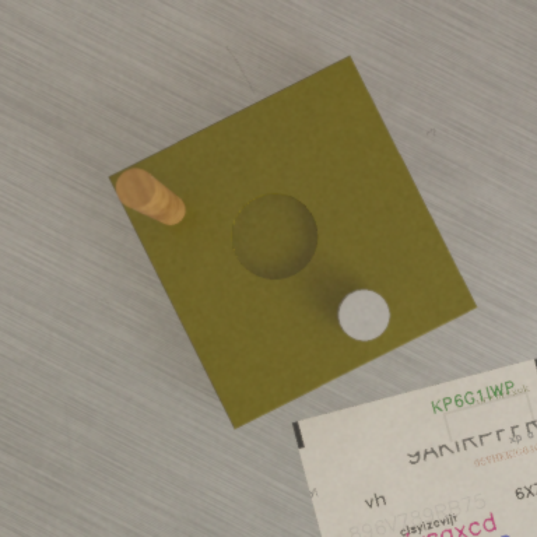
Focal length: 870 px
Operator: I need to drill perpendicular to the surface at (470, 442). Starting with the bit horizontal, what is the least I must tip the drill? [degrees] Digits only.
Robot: 90
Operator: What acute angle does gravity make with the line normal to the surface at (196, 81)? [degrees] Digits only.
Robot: 0
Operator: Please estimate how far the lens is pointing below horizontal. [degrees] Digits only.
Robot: 89
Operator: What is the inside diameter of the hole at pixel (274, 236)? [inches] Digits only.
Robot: 1.1
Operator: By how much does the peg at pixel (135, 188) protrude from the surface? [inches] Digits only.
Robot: 2.6
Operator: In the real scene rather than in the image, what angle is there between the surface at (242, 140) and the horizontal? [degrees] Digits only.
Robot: 0
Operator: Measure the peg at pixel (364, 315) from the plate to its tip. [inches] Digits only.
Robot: 0.3
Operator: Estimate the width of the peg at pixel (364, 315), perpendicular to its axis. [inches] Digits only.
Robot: 0.6
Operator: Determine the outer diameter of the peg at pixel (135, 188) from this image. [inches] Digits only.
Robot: 0.4
